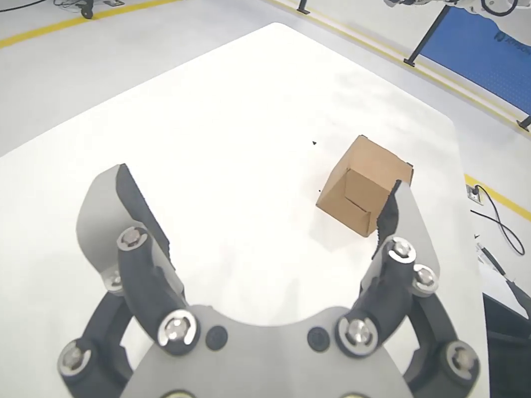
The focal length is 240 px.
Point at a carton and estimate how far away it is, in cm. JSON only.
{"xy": [363, 181], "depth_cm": 26.8}
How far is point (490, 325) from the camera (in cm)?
59.8
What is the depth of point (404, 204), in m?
0.10
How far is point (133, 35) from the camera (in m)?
1.58
